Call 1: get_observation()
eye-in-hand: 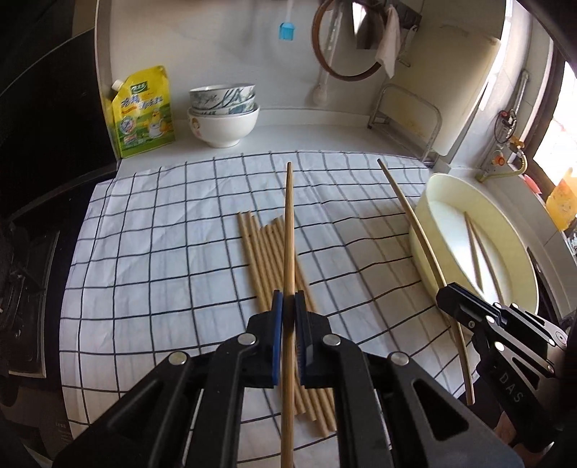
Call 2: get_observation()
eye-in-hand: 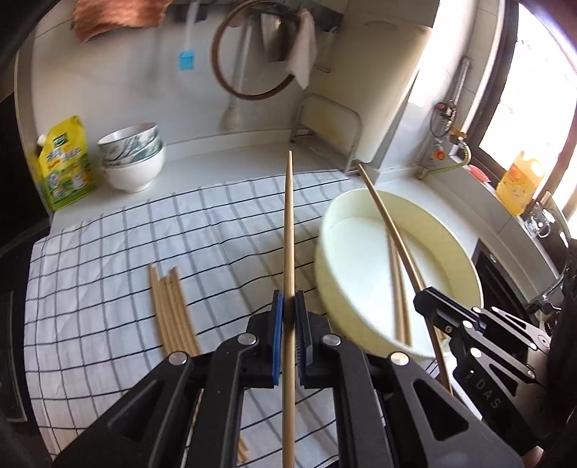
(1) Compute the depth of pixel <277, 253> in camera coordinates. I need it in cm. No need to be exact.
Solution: Looks like 32 centimeters.
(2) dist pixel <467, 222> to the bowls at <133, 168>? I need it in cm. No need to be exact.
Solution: Around 91 centimeters, point to point.
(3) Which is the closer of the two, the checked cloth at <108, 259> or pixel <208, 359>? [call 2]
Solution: That would be pixel <208, 359>.
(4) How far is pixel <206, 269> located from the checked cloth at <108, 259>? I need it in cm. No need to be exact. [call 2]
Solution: Best guess: 16 centimeters.
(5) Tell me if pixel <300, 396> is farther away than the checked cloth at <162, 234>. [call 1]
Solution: No
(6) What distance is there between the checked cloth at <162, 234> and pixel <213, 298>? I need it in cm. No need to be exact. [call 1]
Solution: My estimate is 11 centimeters.
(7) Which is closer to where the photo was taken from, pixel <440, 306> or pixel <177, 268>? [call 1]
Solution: Pixel <440, 306>.
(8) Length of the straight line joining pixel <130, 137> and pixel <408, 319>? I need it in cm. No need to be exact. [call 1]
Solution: Estimated: 55 centimeters.
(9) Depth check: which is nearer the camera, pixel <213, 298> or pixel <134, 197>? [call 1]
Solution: Pixel <213, 298> is closer.
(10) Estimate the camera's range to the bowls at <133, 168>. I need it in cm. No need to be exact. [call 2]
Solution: Roughly 29 centimeters.
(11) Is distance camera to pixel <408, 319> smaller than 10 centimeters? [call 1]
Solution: No
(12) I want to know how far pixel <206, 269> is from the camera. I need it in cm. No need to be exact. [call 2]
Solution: 27 centimeters.
